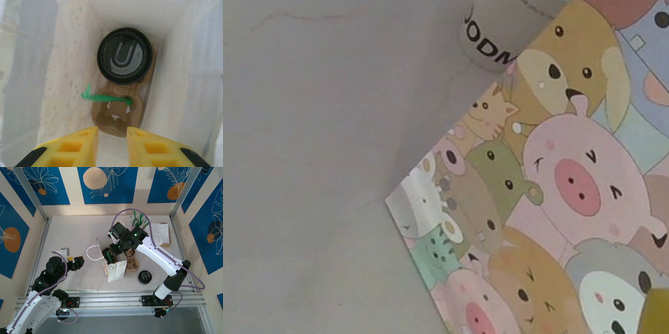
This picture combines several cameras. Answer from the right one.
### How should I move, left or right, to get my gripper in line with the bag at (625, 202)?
Right.

